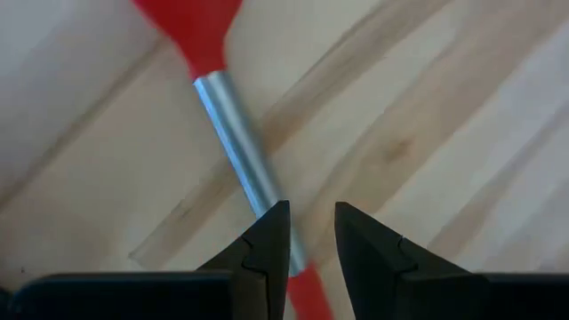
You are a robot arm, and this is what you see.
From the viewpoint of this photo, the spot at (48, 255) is 6 inches away.
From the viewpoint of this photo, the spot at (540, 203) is 8 inches away.
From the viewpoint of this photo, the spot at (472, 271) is 8 inches away.
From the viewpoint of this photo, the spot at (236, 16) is 5 inches away.
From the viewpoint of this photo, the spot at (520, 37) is 7 inches away.
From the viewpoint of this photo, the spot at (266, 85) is 6 inches away.
